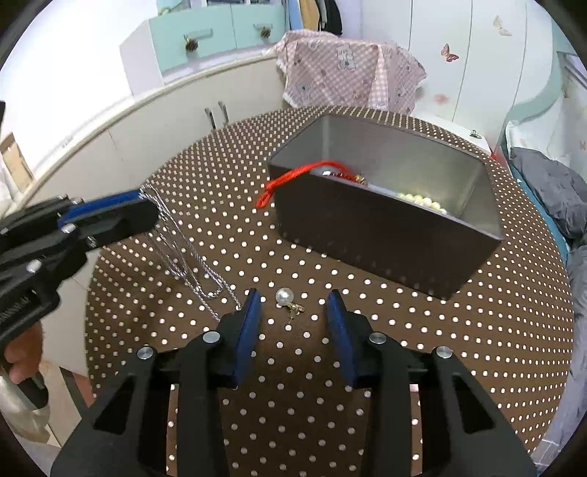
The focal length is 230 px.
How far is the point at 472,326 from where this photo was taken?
11.2cm

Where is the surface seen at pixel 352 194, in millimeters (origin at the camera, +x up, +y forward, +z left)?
(23, 109, -30)

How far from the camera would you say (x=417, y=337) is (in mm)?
116

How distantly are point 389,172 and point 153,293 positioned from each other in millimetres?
220

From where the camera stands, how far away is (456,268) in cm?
10.5

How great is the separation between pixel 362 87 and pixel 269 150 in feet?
2.545

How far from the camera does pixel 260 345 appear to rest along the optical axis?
4.86 inches

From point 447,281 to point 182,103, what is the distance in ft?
2.601

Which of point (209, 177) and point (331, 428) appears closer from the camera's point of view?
point (331, 428)

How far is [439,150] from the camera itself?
0.462ft

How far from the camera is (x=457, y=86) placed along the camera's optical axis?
89.7 cm

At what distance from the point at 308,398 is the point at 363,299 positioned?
7.0 cm

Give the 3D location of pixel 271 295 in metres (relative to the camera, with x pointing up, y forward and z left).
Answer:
(-0.037, 0.144, 0.013)

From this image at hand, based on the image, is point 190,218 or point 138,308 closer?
point 138,308

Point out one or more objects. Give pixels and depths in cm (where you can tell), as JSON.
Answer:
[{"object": "chain", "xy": [183, 253]}, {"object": "metal box", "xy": [385, 231], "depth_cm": 11.6}, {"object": "red cord", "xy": [286, 180]}, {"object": "pearl strand", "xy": [422, 200]}, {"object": "pearl earring", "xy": [284, 295], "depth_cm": 13.8}]

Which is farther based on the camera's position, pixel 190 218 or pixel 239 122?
pixel 239 122

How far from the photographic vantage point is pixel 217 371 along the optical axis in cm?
6.2

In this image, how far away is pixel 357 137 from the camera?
17.3 cm
